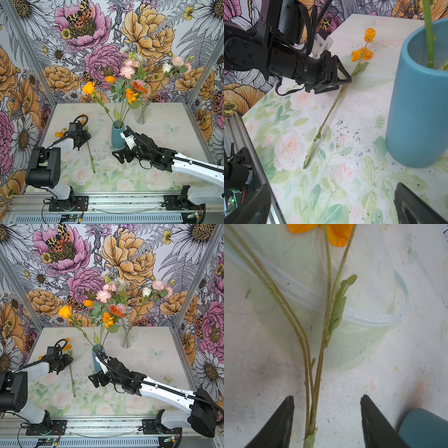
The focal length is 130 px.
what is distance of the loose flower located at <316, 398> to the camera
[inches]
5.0
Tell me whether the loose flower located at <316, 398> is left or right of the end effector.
left
